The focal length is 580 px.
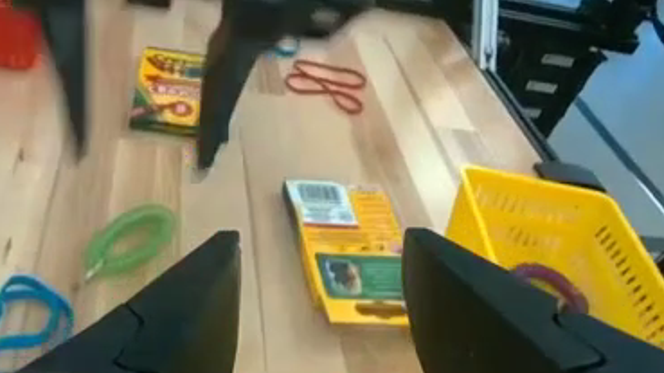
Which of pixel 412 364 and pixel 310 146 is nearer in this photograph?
pixel 412 364

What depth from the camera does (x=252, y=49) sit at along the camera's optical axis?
23.8 centimetres

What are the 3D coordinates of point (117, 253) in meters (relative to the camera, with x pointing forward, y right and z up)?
(0.321, -0.121, -0.038)

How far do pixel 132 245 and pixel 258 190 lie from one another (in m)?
0.099

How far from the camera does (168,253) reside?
0.333 meters

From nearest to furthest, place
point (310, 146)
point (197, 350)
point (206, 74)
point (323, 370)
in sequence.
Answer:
point (197, 350)
point (206, 74)
point (323, 370)
point (310, 146)

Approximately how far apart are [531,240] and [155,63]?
12.26 inches

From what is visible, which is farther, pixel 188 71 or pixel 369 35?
pixel 369 35

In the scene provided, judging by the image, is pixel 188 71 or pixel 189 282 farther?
pixel 188 71

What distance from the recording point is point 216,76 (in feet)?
0.763

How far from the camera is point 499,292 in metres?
0.081

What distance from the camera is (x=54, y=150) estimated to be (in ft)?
1.192

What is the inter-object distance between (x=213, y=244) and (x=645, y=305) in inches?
13.47

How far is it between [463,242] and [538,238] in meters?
0.078

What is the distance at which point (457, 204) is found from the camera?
381 mm

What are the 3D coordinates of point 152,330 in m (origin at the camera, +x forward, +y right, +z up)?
(0.066, -0.021, -0.016)

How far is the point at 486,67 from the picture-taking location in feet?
2.120

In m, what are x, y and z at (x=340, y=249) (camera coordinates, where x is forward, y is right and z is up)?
(0.362, 0.004, -0.038)

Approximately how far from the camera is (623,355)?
0.065 metres

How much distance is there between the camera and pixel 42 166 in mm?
350

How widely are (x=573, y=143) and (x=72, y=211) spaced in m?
2.430

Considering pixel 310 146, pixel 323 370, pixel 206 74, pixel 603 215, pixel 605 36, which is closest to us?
pixel 206 74

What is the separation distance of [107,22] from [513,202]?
36.8 centimetres
